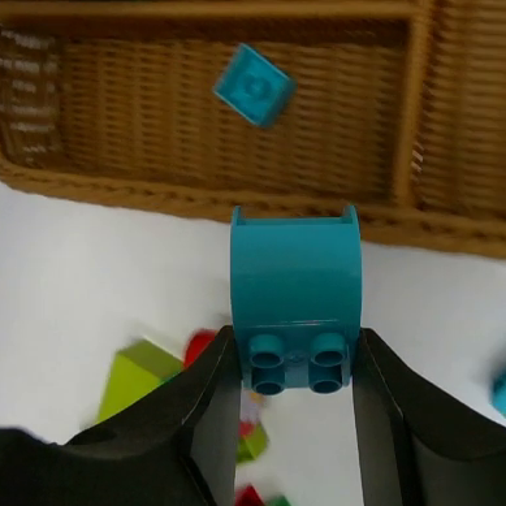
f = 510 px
The teal curved lego seen at (295, 267) width? Somewhere near 0.033 m.
Tell me the actual length of the teal curved lego seen at (295, 267). 0.046 m, roughly.
distance from camera to the teal curved lego seen at (295, 267)? Roughly 0.131 m.
Distance between the teal curved lego seen at (295, 267) and the tray seen at (504, 102) please That's roughly 0.185 m.
